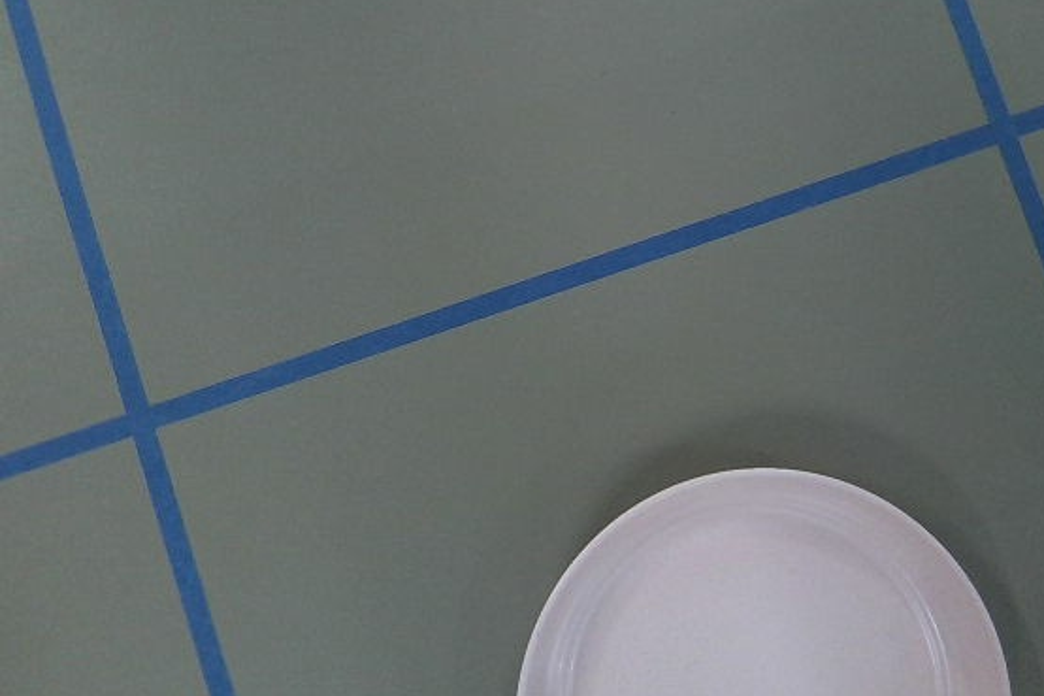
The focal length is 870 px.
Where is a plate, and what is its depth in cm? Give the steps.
Pixel: (756, 598)
Edges: (549, 599), (978, 599)
Span in the image = 978 - 549 = 429 px
Physical span ~ 17.7 cm
Depth = focal length * physical span / span in the image = 870 * 17.7 / 429 = 35.9 cm
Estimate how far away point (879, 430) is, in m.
0.39
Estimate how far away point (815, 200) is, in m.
0.40
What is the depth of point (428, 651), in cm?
37.9
